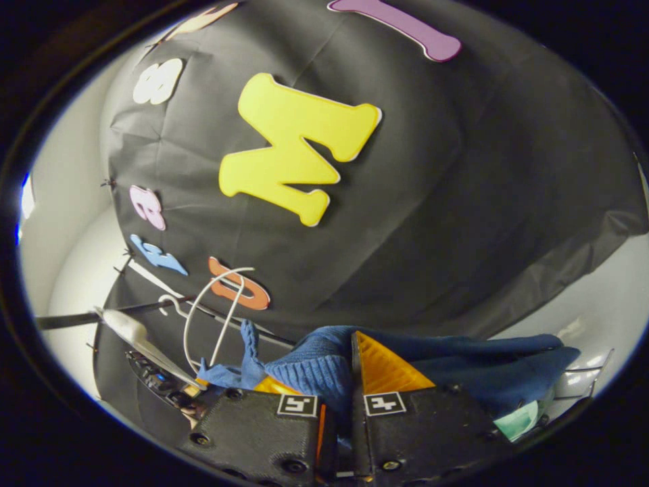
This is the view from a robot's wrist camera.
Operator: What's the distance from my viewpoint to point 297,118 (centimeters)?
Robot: 35.3cm.
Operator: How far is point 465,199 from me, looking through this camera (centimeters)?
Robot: 39.8cm.
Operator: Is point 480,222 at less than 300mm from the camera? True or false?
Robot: False.
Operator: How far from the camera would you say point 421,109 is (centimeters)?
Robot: 29.5cm.
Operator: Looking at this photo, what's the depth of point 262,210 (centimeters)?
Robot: 51.6cm.
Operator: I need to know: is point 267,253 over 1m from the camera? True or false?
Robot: False.
